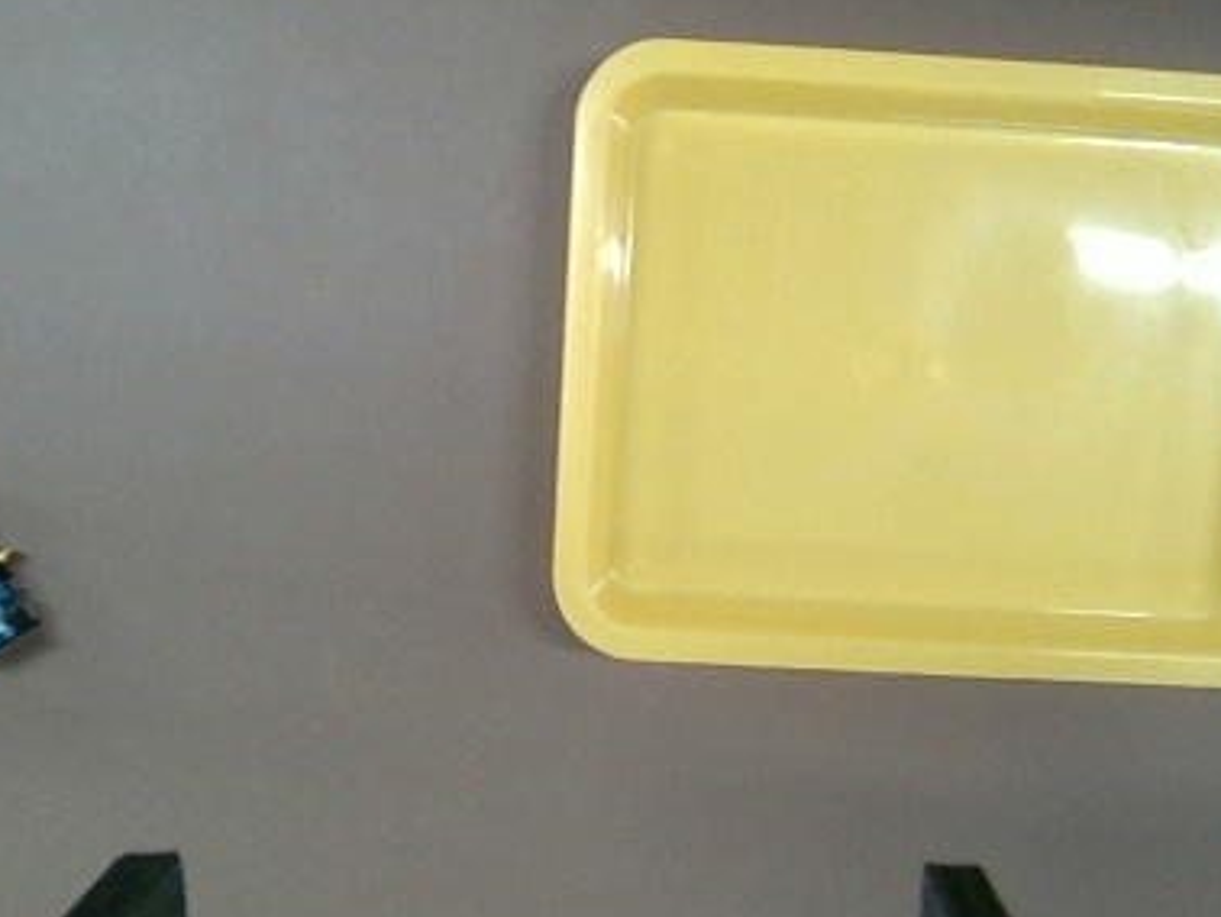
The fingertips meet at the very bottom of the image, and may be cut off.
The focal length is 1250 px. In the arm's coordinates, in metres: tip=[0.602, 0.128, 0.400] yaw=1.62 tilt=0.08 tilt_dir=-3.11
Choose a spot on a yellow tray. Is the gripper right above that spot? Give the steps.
Yellow tray: at (948, 360)
Where the gripper would land: (614, 535)
Gap right in the picture ≈ 0.150 m
Gap up in the picture ≈ 0.078 m
Picture right, in the arm's axes = (cos(yaw), sin(yaw)) = (cos(1.62), sin(1.62)) = (-0.049, 0.999)
Picture up, in the arm's axes = (-sin(yaw), cos(yaw)) = (-0.999, -0.049)
Move = gap right × picture right + gap up × picture up = 0.150 × (-0.049, 0.999) + 0.078 × (-0.999, -0.049) = (-0.085, 0.146) m
Goal = tip + move = (0.602, 0.128) + (-0.085, 0.146) = (0.517, 0.274) m
Length of the move = √((-0.085)² + 0.146²) = 0.169 m
Lined up (within 0.02 m)? 0.169 ≥ 0.02, so no
